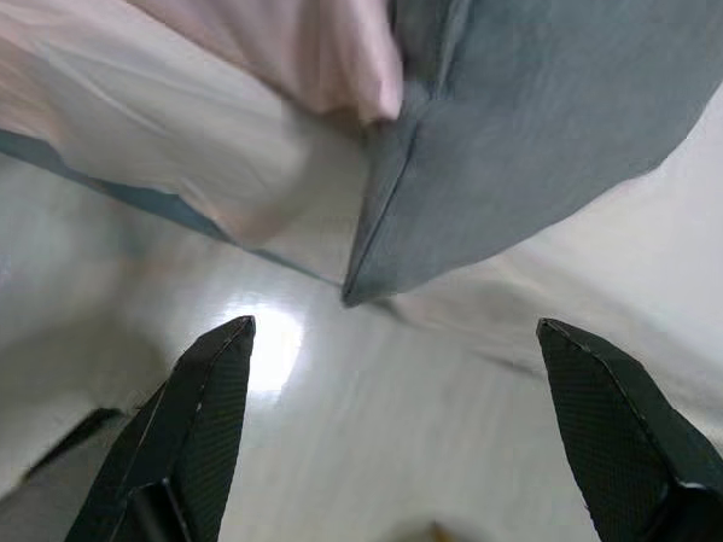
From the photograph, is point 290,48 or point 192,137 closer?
point 290,48

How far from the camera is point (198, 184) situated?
360 mm

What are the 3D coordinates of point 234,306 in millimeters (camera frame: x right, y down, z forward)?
(-188, 51, 713)

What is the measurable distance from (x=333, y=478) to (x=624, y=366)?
731mm

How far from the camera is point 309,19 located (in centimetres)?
20.6

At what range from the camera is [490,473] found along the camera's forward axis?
0.832 meters

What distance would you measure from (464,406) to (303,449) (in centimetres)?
27.5

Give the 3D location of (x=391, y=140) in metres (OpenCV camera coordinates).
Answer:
(0.011, -0.051, 0.187)

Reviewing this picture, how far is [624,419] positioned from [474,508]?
85.1 cm

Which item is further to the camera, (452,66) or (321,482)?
(321,482)

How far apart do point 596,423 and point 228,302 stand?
2.191 feet

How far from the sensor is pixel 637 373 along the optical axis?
84mm

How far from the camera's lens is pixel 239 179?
0.324 meters

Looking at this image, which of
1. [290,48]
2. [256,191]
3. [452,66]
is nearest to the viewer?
[452,66]

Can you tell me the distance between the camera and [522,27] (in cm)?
14.2

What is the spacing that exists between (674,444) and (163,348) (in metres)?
0.698

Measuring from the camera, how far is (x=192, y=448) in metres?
0.074

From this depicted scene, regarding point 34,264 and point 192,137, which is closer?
point 192,137

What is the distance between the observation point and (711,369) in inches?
17.10

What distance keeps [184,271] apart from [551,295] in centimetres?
51.4

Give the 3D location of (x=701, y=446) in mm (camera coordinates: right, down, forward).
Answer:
(50, 26, 71)

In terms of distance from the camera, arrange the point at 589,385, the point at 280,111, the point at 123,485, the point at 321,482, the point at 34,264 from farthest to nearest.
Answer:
1. the point at 321,482
2. the point at 34,264
3. the point at 280,111
4. the point at 589,385
5. the point at 123,485

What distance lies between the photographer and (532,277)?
0.348 meters
